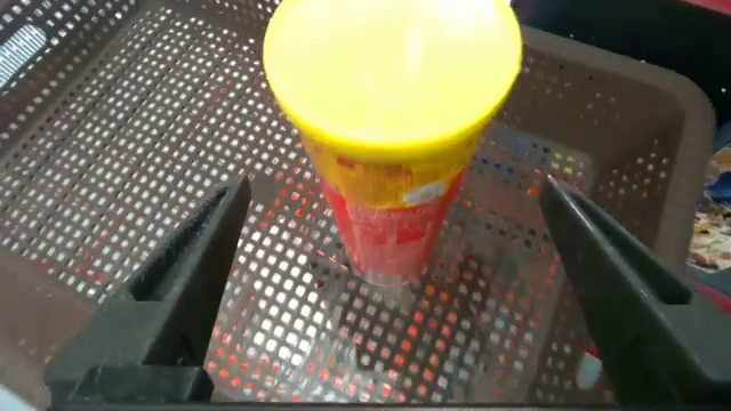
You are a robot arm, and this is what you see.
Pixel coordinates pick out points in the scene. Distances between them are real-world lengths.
How far off is the point at (706, 18) from the point at (490, 284)?
26.1 cm

The point at (512, 223) is how far from the camera?
31.5 cm

I want to know how far the point at (107, 313) is from the camera.
7.6 cm

From where the camera is, is the point at (209, 255) the more distant one compared to the point at (103, 161)? Return a boolean.
false

Could you estimate how far the point at (706, 18) is from the camera?
28.4 cm

Tell me the distance from the viewpoint to the point at (490, 284).
30.0 cm

